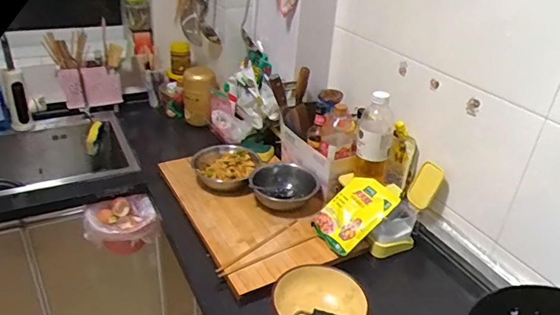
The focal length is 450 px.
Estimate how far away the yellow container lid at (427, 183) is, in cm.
106.0
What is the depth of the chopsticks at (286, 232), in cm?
102.3
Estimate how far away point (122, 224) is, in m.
1.178
